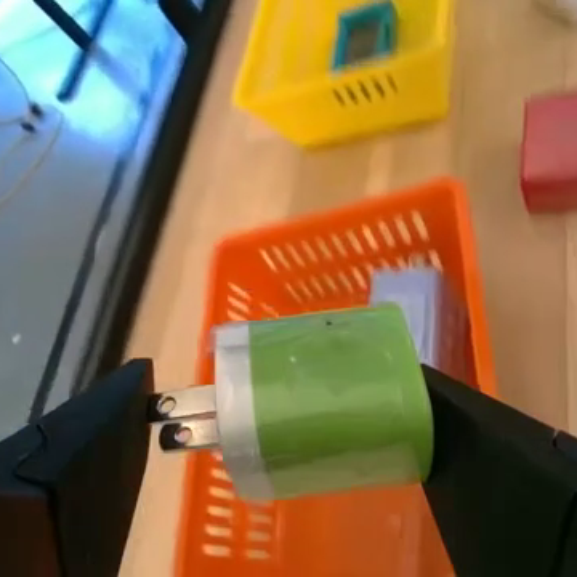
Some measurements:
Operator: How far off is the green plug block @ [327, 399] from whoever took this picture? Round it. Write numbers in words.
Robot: three inches
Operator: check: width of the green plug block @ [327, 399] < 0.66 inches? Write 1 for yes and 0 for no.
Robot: 0
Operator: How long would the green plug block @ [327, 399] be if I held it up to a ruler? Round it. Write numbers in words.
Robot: two inches
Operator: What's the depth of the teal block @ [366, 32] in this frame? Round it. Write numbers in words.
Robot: twelve inches
